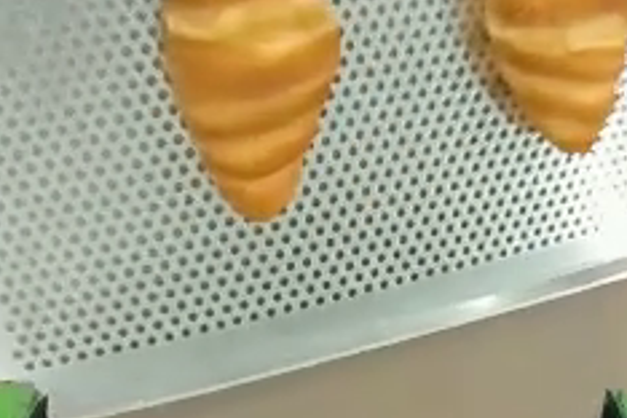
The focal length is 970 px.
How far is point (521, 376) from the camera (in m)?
0.51
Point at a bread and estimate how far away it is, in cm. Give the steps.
Pixel: (250, 22)
Endpoints: (164, 46), (338, 46)
Size in pixels = 338 - 164 = 174 px
True size: about 6.9 cm
Distance from the camera = focal length * true size / size in pixels = 970 * 6.9 / 174 = 38.5 cm
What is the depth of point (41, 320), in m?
0.41
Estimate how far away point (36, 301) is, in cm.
41.3
